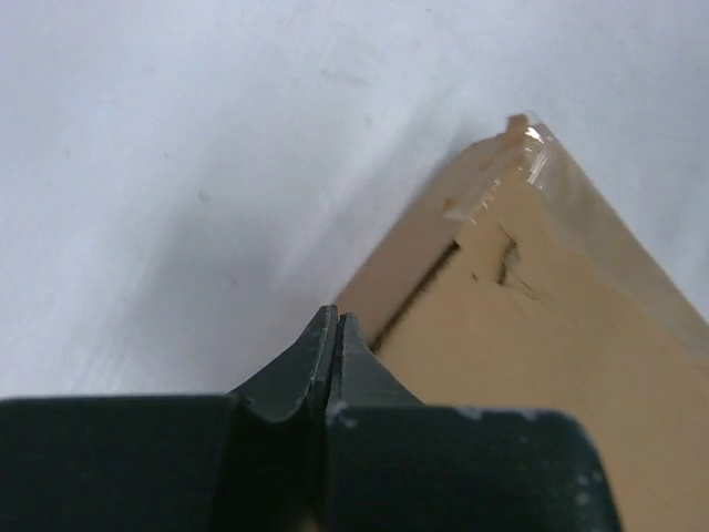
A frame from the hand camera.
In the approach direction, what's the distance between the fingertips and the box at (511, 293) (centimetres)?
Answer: 4.1 centimetres.
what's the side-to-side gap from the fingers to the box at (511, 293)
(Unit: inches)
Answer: Right 3.1 inches.
